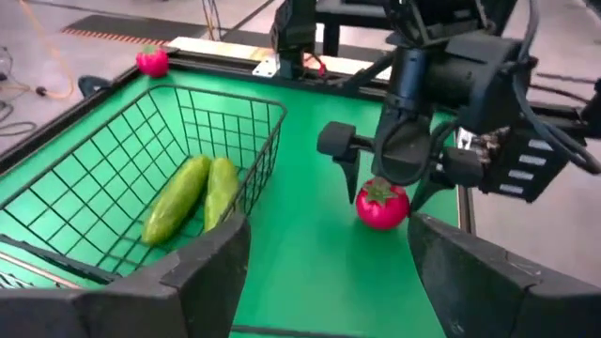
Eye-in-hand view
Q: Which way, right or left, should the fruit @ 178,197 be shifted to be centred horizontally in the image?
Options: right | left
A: right
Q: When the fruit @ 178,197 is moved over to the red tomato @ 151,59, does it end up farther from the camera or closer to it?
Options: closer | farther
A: farther
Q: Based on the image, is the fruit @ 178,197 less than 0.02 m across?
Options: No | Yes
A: No
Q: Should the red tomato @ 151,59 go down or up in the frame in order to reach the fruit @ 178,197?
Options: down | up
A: down
